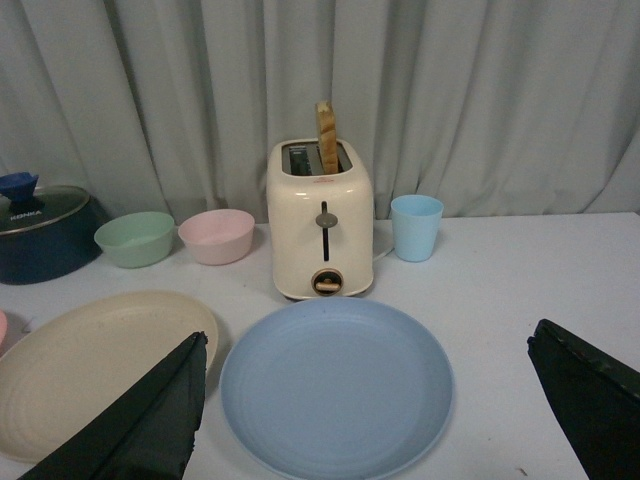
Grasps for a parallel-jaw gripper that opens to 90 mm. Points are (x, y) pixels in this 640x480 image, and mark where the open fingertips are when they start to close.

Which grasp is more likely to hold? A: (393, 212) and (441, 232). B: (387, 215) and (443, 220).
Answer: B

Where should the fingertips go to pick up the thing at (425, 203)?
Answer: [[385, 219], [446, 225]]

